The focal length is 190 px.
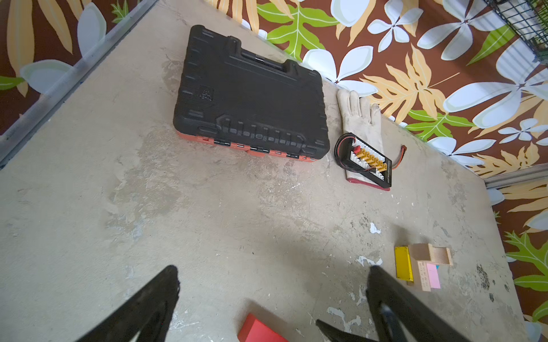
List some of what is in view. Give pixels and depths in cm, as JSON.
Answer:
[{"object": "connector board", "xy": [368, 160], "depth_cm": 42.3}, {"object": "black tool case", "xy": [251, 97], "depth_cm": 31.7}, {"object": "glove", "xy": [360, 116], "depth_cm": 49.3}]

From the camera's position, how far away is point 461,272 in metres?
0.48

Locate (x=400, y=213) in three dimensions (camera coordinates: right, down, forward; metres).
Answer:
(0.306, 0.100, 0.460)

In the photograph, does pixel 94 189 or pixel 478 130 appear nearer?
pixel 94 189

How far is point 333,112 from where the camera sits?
48.4cm

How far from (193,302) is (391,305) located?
252mm

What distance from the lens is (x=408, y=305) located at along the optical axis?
0.226ft

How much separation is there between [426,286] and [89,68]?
2.315ft

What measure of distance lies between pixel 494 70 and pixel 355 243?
0.49 metres

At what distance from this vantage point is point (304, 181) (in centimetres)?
37.8

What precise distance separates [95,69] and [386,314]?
0.43 metres

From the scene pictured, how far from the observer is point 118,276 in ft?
0.74

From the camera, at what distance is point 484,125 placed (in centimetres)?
56.1

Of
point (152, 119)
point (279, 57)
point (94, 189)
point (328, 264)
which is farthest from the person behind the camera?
point (279, 57)

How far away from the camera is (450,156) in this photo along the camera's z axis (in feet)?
2.27

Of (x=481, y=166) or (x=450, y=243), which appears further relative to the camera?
(x=481, y=166)

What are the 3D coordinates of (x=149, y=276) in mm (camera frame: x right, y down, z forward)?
(-153, 124, 238)

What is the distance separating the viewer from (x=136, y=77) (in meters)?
0.31
